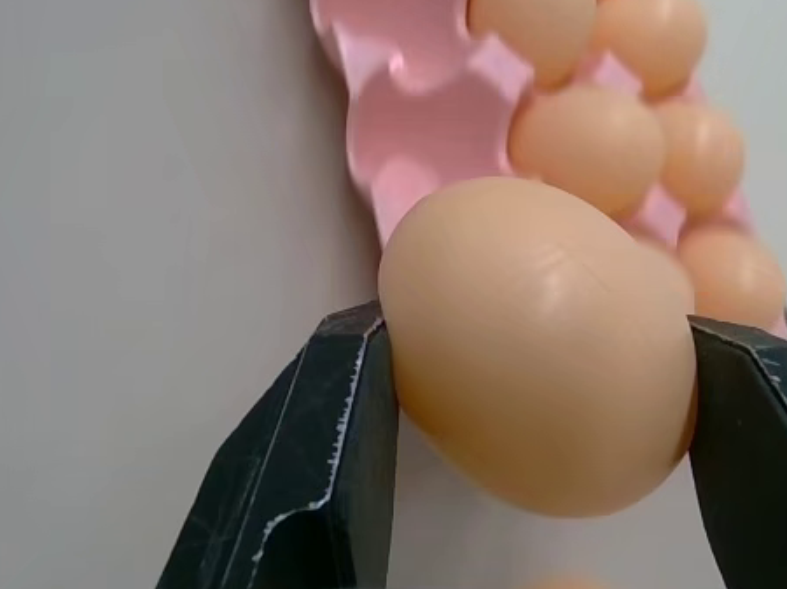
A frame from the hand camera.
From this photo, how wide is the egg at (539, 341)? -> ~39 mm
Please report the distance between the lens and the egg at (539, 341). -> ~82 mm
